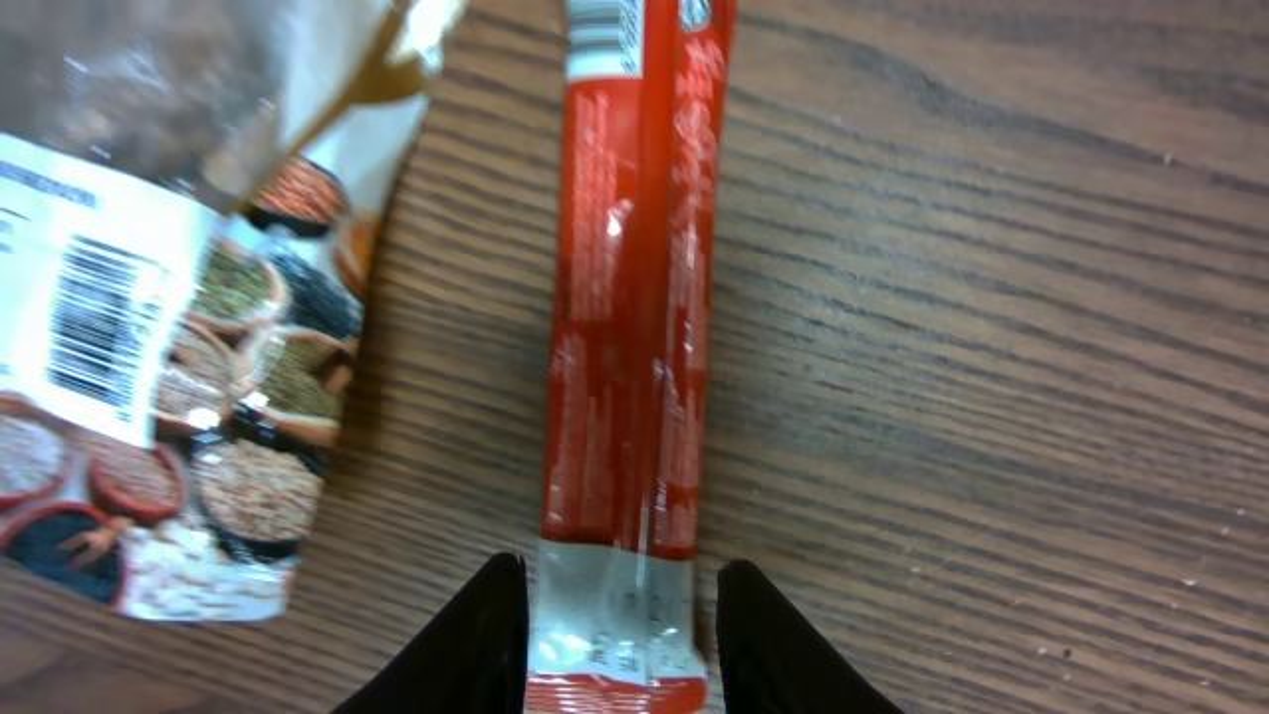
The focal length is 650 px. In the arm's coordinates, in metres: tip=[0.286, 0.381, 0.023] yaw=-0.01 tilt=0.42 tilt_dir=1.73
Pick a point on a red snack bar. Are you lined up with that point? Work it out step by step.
Red snack bar: pixel (615, 661)
Where the gripper would land: (635, 552)
Gap right in the image ≈ -0.004 m
Gap up in the image ≈ -0.020 m
Image right, in the arm's axes = (cos(yaw), sin(yaw)) = (cos(-0.01), sin(-0.01)) = (1.000, -0.010)
Image up, in the arm's axes = (-sin(yaw), cos(yaw)) = (0.010, 1.000)
Move = gap right × image right + gap up × image up = -0.004 × (1.000, -0.010) + (-0.020) × (0.010, 1.000) = (-0.004, -0.020) m
Target = tip + move = (0.286, 0.381) + (-0.004, -0.020) = (0.282, 0.361) m
Distance to move = √((-0.004)² + (-0.020)²) = 0.02040 m
Lined up (within 0.02 m)? 0.02040 ≥ 0.02, so no
